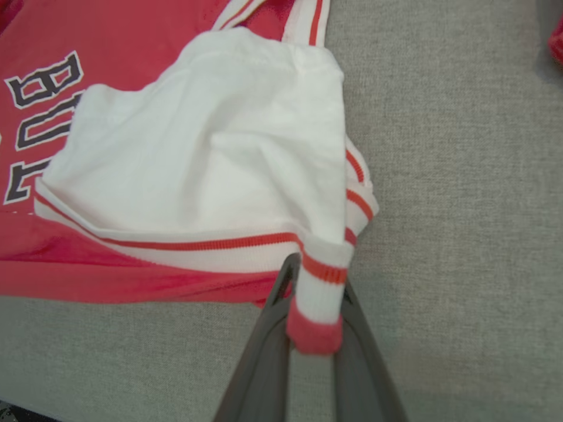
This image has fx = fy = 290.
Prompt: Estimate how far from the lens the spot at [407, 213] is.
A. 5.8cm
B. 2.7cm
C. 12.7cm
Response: C

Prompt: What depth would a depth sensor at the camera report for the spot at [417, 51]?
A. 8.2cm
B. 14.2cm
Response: B

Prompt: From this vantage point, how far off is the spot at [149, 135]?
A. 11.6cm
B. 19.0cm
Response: A

